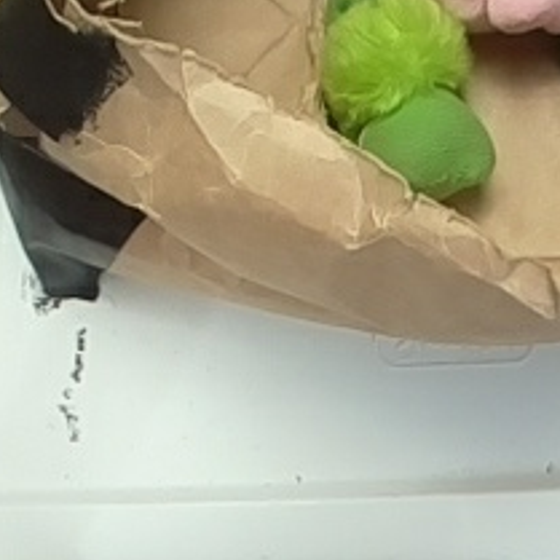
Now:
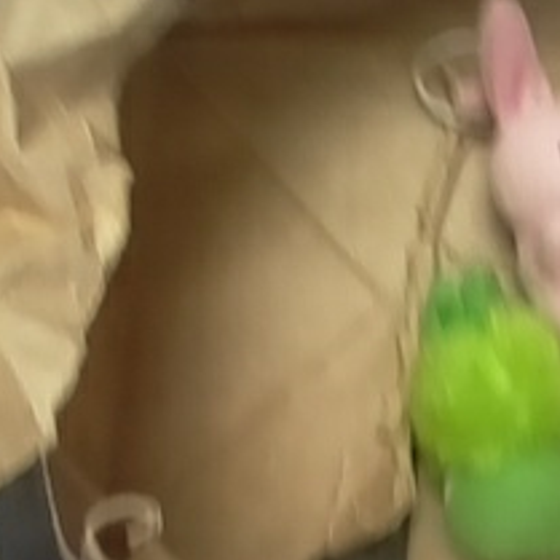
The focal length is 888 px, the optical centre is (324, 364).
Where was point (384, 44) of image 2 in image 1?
out of view
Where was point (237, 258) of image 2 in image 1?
[164, 0]
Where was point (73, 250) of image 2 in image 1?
out of view
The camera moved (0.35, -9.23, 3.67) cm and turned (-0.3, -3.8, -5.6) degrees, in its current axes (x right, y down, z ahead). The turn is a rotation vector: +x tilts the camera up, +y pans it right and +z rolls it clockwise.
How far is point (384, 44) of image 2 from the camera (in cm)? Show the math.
Same point in image 1: out of view, so can't triangulate
Depth by eye ≈ 24.6 cm
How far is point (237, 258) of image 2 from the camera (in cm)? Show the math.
Same point in image 1: (164, 0)
Lens distortion: small
Without the rotation = (164, 0) rotated by (0.3, 3.8, 5.6) degrees = (260, -13)
Shift in y = -13 - 258 = -271 px
Pixels from centre = -13 - 364 = -377 px
Depth = (focal length · move down - pixels from centre · move ahead) / shift = (888 · (-9.23) - (-377) · 3.67) / (-271) = (-8196.24 - (-1383.59)) / (-271) = -6812.65 / (-271) = 25.1 cm
